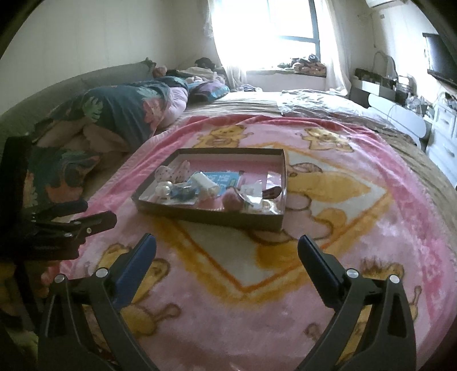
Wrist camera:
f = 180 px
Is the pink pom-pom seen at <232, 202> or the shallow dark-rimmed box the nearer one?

the pink pom-pom

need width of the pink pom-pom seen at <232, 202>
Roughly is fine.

3cm

